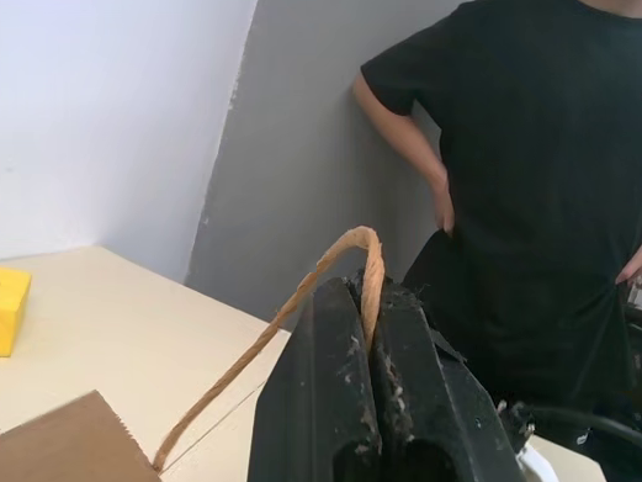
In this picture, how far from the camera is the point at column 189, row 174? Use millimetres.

1069 mm

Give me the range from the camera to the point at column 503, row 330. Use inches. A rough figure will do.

34 in

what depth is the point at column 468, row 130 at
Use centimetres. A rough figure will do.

84 cm

